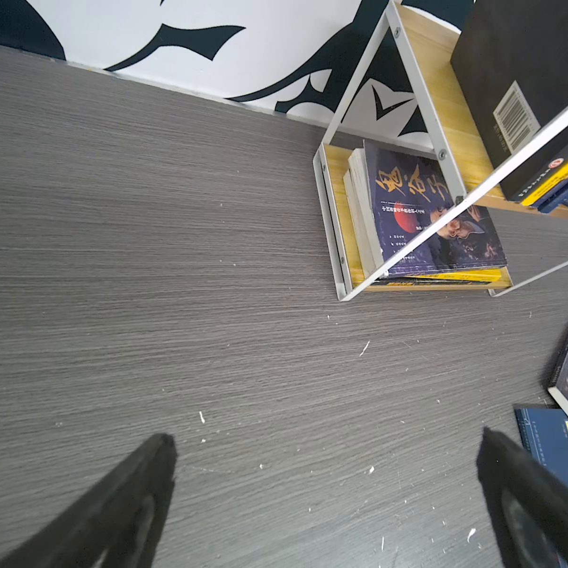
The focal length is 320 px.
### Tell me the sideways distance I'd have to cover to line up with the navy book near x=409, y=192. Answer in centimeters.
10.6 to the right

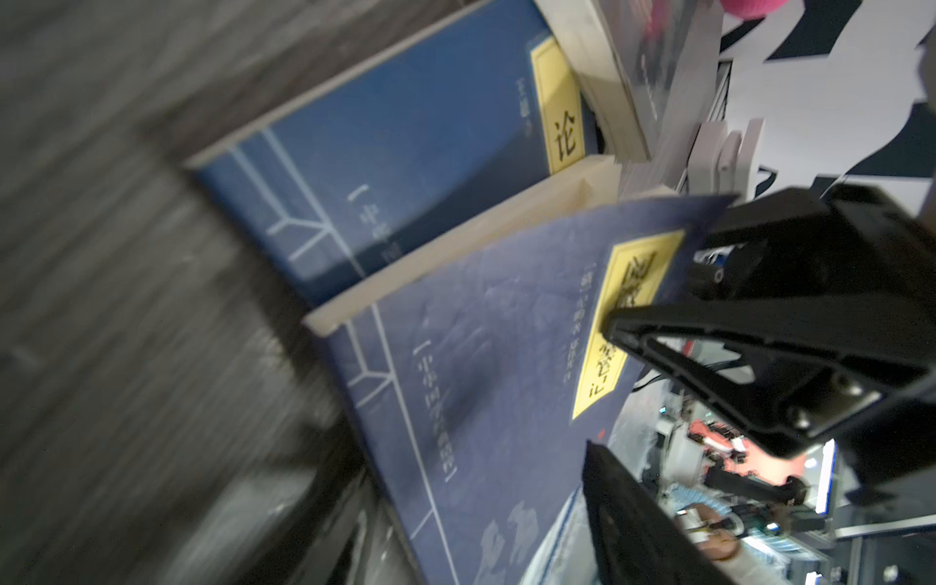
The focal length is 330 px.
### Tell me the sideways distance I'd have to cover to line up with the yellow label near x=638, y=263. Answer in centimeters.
5.7 to the right

